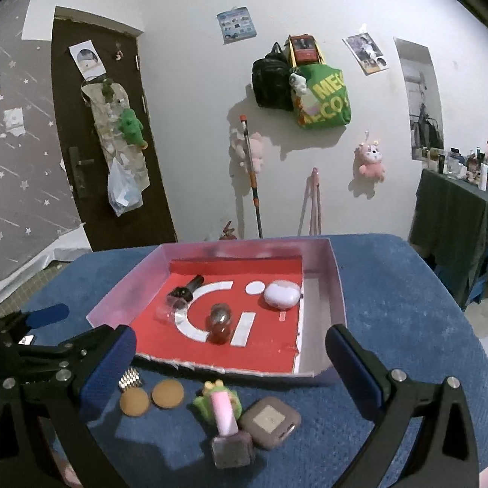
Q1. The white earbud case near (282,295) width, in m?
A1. 0.053 meters

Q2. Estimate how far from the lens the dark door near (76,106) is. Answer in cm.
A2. Around 75.0 centimeters.

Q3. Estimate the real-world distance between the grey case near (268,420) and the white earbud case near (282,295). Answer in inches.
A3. It's about 7.0 inches.

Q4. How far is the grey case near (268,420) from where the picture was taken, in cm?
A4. Approximately 17.3 centimeters.

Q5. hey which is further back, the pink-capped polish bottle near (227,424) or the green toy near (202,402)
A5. I'd go with the green toy.

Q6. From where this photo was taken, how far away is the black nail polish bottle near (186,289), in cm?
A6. Looks like 37.8 centimeters.

